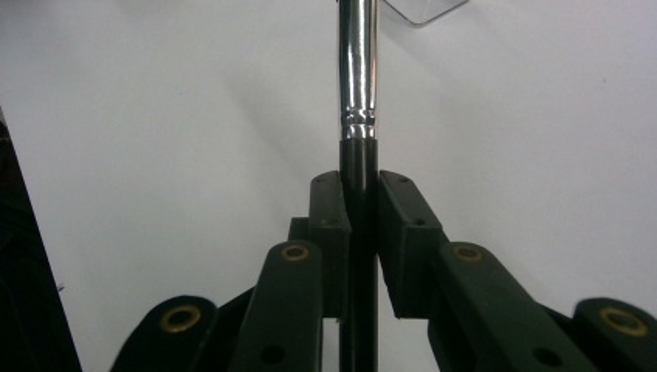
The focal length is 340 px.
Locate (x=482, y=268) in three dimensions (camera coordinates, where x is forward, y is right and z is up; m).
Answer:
(0.067, 0.031, -0.016)

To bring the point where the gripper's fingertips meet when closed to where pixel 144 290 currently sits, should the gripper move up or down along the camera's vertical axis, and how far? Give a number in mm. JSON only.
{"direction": "down", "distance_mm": 46}

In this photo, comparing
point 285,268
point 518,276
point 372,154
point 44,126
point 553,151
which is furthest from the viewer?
point 44,126

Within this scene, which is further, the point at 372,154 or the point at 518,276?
the point at 518,276

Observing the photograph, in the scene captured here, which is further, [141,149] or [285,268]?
[141,149]

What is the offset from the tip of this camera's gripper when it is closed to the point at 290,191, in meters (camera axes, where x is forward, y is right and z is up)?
(0.082, -0.030, 0.006)

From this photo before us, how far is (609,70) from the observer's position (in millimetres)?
221

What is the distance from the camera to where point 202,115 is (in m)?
0.220

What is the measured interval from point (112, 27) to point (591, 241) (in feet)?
1.160

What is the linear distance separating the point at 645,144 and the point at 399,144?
0.144m

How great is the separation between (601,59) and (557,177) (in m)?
0.103

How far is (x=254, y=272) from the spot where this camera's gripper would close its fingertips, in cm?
8.6

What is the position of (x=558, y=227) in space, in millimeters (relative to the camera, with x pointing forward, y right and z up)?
(178, 124, -21)

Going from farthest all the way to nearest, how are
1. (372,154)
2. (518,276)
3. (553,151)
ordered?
(553,151), (518,276), (372,154)

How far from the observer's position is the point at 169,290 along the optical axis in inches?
6.81

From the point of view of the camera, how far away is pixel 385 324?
0.533ft

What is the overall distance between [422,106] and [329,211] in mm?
159

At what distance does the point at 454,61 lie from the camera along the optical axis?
0.230 metres

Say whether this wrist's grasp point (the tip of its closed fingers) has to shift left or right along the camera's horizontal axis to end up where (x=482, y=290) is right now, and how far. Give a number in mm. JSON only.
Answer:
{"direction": "right", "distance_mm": 19}

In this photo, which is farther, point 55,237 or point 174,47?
point 174,47

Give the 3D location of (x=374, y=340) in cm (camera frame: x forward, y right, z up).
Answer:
(8.8, 1.2, -4.0)

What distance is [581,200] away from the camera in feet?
0.603

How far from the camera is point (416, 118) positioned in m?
0.211

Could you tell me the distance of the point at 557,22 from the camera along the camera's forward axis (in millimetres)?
241

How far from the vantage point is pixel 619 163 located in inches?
7.56

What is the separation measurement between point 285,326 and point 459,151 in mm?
177

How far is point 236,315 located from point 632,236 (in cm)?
20.9
